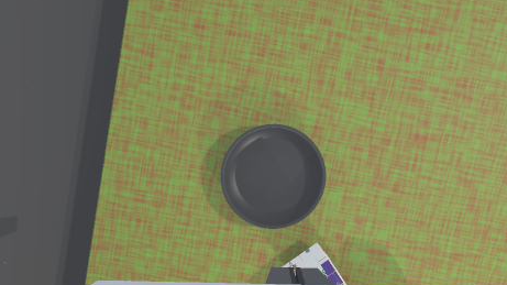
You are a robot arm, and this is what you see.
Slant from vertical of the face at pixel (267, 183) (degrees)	90
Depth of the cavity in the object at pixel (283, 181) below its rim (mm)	17
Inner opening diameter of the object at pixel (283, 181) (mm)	115
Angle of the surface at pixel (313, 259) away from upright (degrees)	33
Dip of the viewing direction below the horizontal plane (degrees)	88
